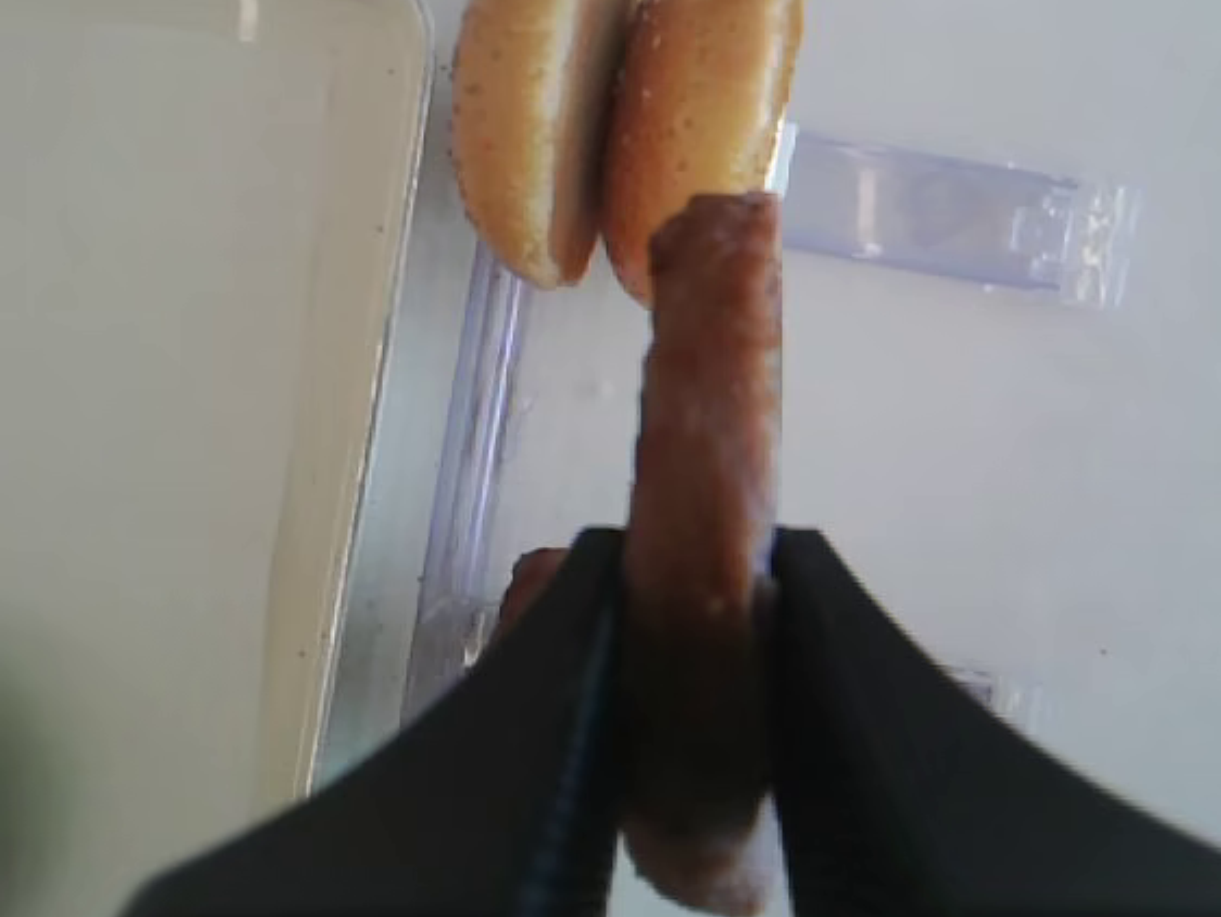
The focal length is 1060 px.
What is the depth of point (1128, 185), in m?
0.304
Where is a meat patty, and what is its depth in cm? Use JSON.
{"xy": [702, 548], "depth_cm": 9.7}
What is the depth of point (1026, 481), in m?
0.308
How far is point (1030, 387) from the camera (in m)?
0.306
